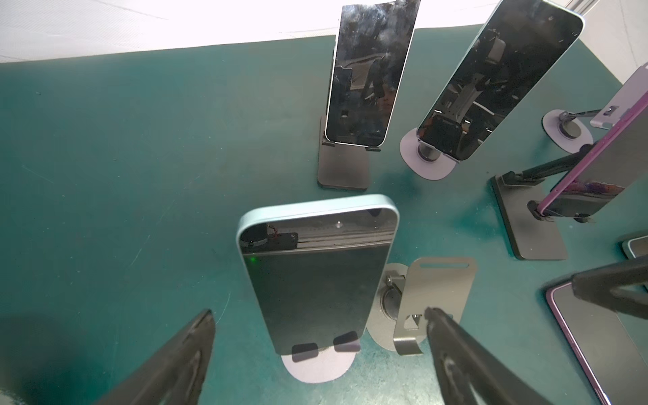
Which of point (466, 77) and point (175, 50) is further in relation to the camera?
point (175, 50)

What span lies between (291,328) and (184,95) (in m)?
0.348

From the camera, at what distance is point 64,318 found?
22.7 centimetres

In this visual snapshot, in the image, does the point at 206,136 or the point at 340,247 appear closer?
the point at 340,247

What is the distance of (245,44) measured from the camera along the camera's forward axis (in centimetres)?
39.8

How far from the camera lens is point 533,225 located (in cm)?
30.7

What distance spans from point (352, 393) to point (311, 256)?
202 millimetres

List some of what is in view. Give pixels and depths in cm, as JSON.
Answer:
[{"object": "light-blue phone", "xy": [317, 276], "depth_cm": 11.8}, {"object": "lilac-based stand", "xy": [315, 370], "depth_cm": 22.9}]

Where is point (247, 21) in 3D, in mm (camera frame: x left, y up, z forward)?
(123, 273, 386)

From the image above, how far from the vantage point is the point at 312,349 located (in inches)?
7.22

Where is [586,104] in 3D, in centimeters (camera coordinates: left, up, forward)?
(-49.7, 15.6, 42.3)

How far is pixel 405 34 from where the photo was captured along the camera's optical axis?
8.43 inches

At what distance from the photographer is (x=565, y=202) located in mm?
253

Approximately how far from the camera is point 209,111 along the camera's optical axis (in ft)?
1.105

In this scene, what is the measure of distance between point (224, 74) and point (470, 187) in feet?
1.351

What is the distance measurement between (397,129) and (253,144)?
22.1 centimetres

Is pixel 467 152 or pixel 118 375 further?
pixel 467 152

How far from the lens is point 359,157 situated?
1.060 ft
